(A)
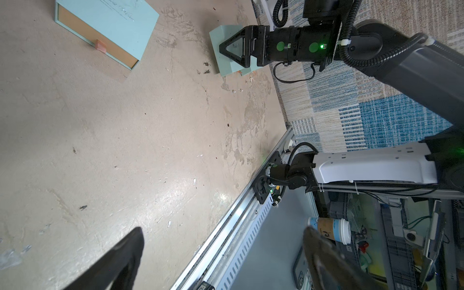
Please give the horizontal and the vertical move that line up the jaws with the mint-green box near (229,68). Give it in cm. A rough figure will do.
1 centimeter right, 6 centimeters up
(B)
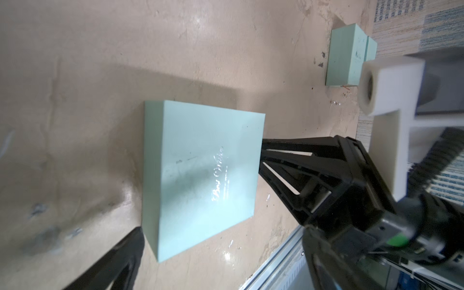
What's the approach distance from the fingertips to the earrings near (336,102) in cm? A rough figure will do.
Around 29 centimeters
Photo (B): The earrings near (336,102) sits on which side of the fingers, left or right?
Right
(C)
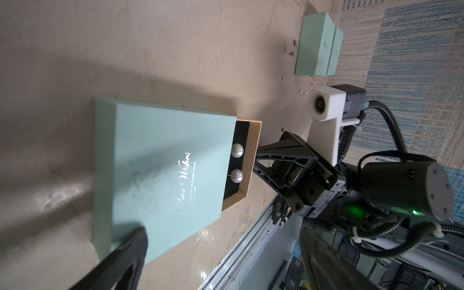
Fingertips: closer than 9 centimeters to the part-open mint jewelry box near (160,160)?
Yes
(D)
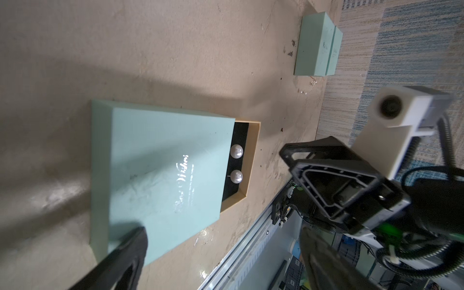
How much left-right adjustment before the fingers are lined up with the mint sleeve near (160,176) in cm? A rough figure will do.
4 centimeters left
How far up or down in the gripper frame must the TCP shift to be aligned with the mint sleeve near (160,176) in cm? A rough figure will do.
3 centimeters up
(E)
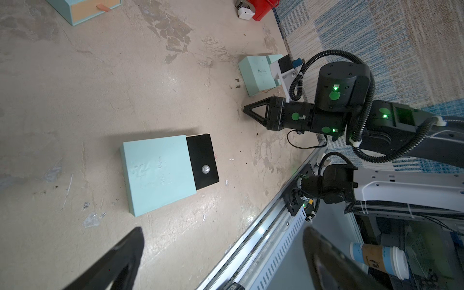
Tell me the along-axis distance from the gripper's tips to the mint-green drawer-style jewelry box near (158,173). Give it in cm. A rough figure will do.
Around 12 centimeters
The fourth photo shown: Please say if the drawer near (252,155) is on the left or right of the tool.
Right
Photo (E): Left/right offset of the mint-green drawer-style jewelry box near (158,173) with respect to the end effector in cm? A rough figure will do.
9 centimeters left
